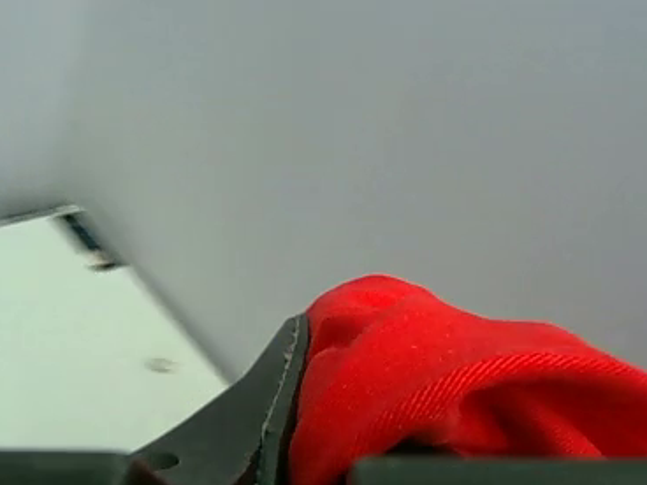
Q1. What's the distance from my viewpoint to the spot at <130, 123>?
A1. ~807mm

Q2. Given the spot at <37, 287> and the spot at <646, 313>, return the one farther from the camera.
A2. the spot at <37, 287>

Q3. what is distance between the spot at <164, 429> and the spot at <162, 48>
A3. ~399mm

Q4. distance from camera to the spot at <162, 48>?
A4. ~728mm

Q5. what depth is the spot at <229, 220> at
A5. ~728mm

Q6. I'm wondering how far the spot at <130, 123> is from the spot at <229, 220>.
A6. ~186mm

